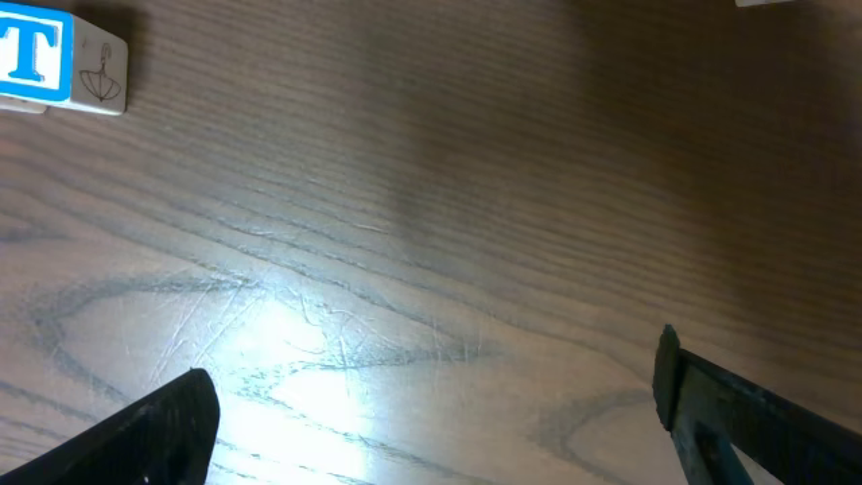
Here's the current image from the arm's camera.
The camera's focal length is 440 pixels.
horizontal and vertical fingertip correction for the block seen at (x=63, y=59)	left: 12 centimetres, up: 7 centimetres
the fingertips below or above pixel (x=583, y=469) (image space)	above
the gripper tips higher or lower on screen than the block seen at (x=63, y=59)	lower
